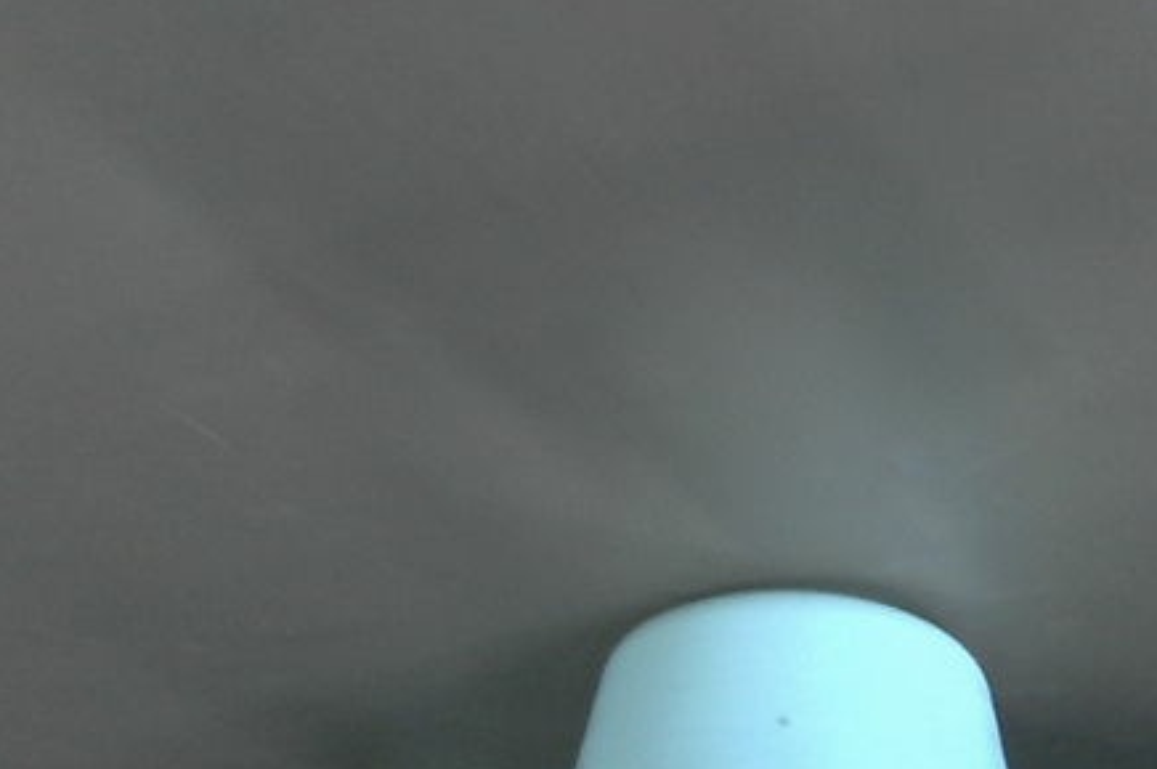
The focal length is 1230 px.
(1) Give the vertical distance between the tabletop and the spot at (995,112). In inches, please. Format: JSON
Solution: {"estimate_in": 0.0}
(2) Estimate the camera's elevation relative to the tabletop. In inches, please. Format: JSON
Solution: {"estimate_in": 3.2}
